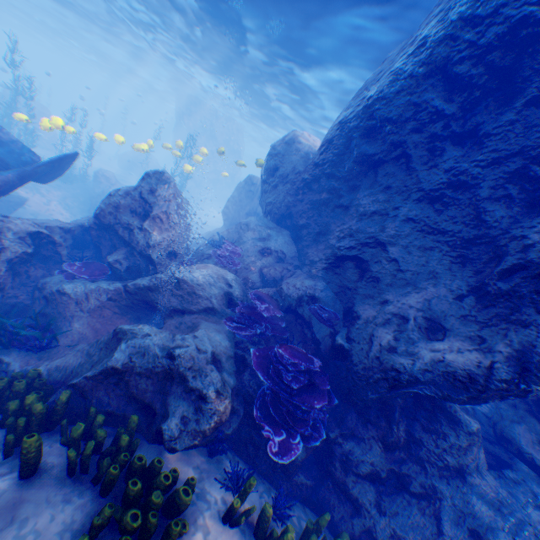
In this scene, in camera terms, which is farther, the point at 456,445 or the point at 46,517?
the point at 456,445

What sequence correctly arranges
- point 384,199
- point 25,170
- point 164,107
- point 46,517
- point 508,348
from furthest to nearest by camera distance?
point 164,107 → point 25,170 → point 384,199 → point 508,348 → point 46,517

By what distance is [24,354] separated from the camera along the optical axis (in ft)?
19.4

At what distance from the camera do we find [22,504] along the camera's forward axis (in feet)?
10.4

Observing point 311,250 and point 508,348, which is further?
point 311,250

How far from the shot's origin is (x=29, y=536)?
116 inches

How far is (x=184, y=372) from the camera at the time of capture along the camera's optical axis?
4832mm

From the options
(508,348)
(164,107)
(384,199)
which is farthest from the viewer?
(164,107)

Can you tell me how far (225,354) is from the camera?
5957 millimetres

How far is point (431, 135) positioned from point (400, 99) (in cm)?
116

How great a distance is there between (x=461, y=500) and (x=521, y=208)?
5.37 metres

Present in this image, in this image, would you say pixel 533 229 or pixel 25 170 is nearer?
pixel 533 229

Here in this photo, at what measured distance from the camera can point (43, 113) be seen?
1134 inches

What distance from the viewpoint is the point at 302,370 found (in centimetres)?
544

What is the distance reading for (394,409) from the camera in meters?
5.52

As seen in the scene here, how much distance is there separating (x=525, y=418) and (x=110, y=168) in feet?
142

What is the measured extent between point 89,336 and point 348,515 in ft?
22.8

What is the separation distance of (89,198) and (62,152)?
5871 millimetres

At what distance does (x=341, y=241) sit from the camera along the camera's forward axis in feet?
24.3

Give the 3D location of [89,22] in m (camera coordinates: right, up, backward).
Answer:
(-16.27, 22.26, -24.27)

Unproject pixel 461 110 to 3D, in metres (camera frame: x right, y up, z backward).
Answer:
(4.07, 3.39, -5.75)

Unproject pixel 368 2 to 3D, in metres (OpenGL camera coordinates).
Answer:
(3.25, 8.85, -8.92)

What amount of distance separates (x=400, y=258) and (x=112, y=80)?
71.7 meters
